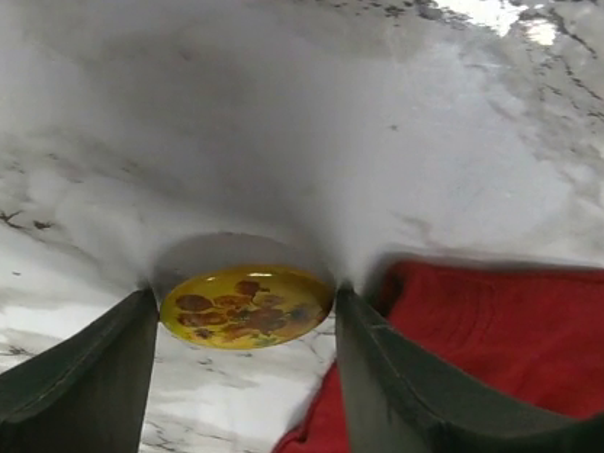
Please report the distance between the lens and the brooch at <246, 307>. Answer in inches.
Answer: 5.5 in
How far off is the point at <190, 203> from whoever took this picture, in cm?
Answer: 12.1 cm
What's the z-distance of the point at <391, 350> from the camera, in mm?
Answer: 100 mm
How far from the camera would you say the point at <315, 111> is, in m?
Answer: 0.103 m
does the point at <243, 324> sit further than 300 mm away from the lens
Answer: Nope
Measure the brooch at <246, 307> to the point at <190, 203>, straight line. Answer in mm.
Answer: 33 mm
